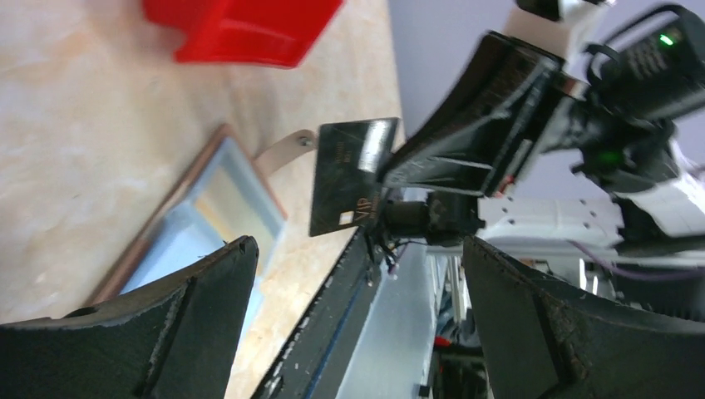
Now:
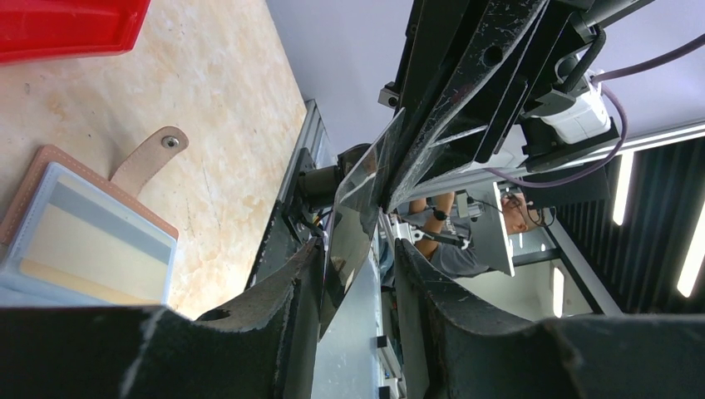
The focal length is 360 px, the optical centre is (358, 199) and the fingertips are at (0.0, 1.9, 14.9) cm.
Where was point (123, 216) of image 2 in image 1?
[258, 190]
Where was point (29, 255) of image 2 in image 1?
[201, 196]
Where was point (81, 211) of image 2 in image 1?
[235, 177]
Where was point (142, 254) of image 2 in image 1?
[261, 224]
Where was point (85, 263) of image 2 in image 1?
[228, 215]
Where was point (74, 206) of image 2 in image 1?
[232, 172]
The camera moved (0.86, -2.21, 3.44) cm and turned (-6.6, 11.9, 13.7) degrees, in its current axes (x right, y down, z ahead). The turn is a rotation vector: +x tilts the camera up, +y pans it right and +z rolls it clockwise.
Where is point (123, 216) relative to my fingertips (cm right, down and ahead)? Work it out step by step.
In image 1: (258, 190)
Lens distortion: too large to triangulate
Depth ~ 21.4 cm
Right of the camera = (x - centre x) * depth / focal length = (123 - 358) * 21.4 / 360 = -14.0 cm
Down from the camera = (y - centre y) * depth / focal length = (216 - 199) * 21.4 / 360 = 1.0 cm
From the fingertips = (right, down, depth) - fingertips = (-14.0, 1.0, 21.4) - (0.0, 1.9, 14.9) = (-14.0, -0.9, 6.5) cm
Between the fingers? no
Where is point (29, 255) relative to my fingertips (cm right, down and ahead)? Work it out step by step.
In image 1: (201, 196)
Lens distortion: small
With the camera's turn undone = (201, 196) rotated by (6.6, -11.9, -13.7) degrees = (101, 203)
Parallax in x = 101 - 29 = 72 px
Pixels from centre = 101 - 358 = -257 px
Depth = (focal length * move right - pixels from centre * move ahead) / parallax = (360 * 0.86 - (-257) * 3.44) / 72 = (309.6 - (-884.08)) / 72 = 1193.68 / 72 = 16.6 cm
Right of the camera ~ -15.4 cm
Down from the camera ~ 2.6 cm
From the fingertips = (right, down, depth) - fingertips = (-15.4, 2.6, 16.6) - (0.0, 1.9, 14.9) = (-15.4, 0.7, 1.7) cm
Between the fingers? no
